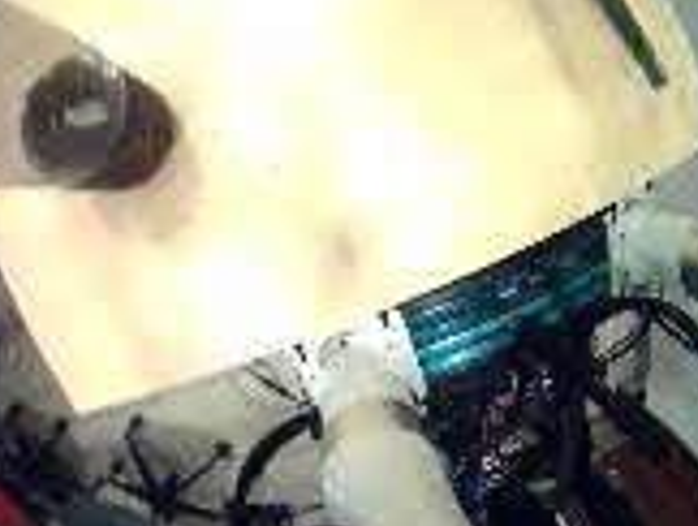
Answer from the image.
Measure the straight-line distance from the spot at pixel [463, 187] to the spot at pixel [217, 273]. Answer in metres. 0.263
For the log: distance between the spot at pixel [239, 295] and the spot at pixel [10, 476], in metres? 2.057
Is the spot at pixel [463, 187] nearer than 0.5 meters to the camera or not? yes
